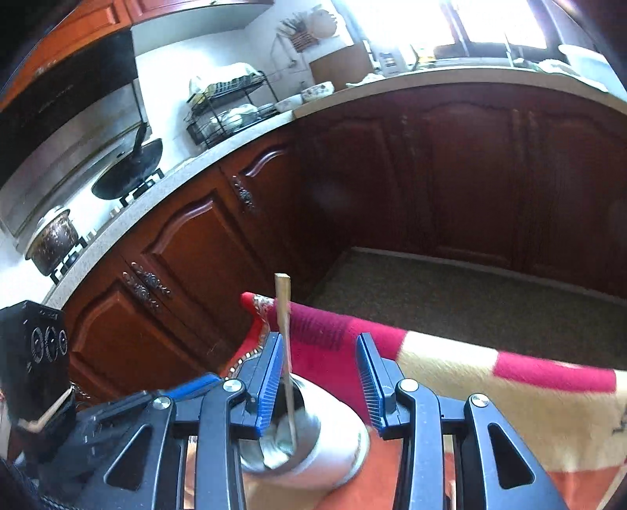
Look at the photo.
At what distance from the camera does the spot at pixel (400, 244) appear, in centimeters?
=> 101.8 cm
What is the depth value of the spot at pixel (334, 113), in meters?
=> 0.709 m
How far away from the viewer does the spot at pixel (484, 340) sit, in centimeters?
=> 65.1 cm
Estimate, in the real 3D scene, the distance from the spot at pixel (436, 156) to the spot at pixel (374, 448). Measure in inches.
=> 30.4 in
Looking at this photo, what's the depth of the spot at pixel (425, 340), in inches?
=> 8.3 in
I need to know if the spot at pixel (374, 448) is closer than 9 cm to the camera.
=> No
